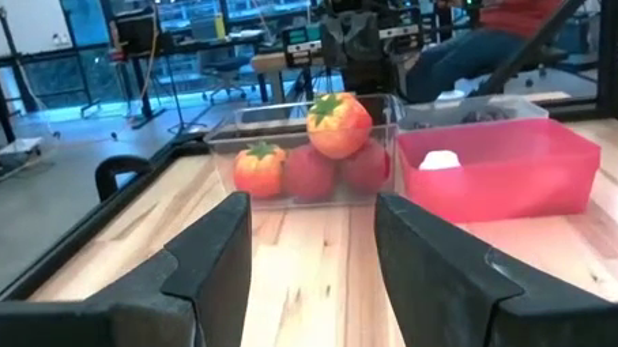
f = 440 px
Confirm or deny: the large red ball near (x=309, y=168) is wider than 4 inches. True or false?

false

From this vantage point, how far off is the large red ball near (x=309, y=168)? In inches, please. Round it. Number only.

21

